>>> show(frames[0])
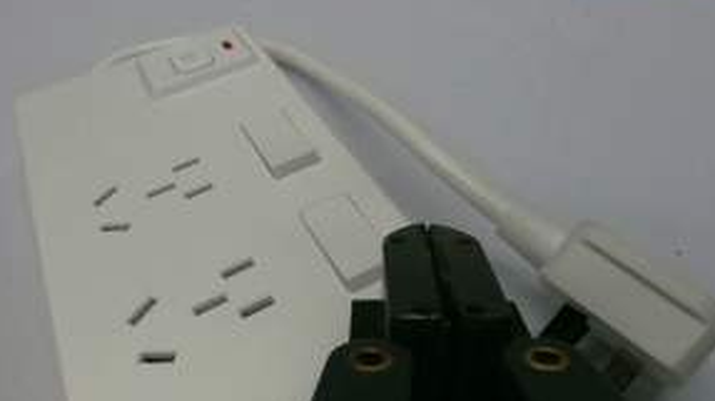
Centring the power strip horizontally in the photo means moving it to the right.
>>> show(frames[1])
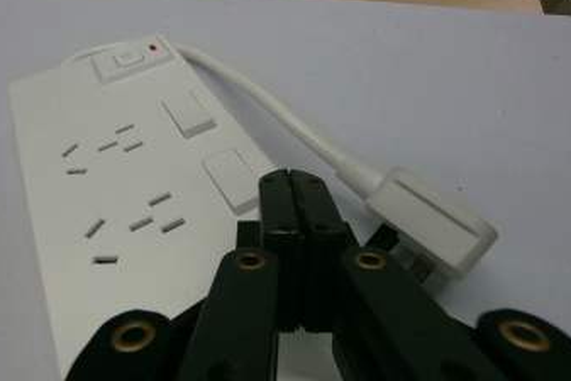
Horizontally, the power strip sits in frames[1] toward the left.
